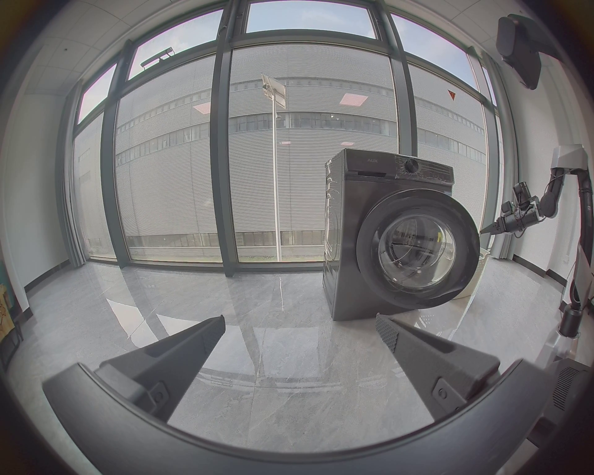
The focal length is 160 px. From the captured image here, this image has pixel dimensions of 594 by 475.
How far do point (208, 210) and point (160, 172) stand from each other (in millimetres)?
614

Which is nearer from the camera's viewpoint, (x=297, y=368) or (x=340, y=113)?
(x=297, y=368)

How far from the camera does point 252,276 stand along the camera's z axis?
1.275 meters

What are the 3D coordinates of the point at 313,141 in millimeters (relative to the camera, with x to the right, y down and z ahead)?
(129, -727, 1100)

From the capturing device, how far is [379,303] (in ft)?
2.474

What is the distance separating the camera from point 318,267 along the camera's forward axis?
1.343 metres

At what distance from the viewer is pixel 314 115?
3.397 ft

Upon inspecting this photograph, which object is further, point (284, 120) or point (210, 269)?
point (210, 269)

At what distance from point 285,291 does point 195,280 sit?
763 mm

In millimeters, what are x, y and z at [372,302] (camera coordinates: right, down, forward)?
(392, 335, 750)

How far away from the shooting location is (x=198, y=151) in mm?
1083

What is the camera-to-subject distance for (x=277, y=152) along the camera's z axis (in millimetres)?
1129

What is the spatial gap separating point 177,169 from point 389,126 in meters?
1.821

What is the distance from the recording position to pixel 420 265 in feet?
2.295

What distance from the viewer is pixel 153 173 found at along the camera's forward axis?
111.3 cm

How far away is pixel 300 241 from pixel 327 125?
95.2 cm

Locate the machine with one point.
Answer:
(372, 235)

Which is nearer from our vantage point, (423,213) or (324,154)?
(423,213)
